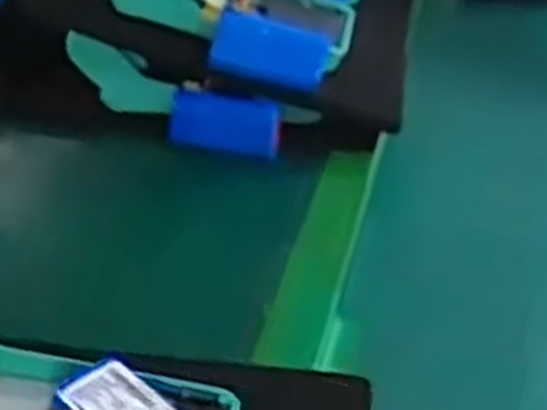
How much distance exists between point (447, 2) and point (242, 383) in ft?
1.727

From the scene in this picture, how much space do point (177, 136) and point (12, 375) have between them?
240 millimetres

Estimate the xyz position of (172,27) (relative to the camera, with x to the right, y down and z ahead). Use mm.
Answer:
(-64, -111, 646)

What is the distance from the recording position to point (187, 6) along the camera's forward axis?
0.634 metres

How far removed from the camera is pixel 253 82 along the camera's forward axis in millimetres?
626

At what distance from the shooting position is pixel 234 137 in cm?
64.1

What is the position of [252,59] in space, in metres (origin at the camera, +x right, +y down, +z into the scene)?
(-0.013, -0.086, 0.616)

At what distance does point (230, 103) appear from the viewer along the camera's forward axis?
637 mm

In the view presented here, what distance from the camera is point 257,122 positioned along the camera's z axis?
25.14 inches

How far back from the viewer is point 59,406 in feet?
1.370

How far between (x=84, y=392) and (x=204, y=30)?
30.1 centimetres

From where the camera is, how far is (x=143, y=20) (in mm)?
647

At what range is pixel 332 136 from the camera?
0.673m

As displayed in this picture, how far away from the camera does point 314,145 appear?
68.7cm

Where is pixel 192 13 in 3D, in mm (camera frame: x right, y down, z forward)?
(-50, -118, 637)
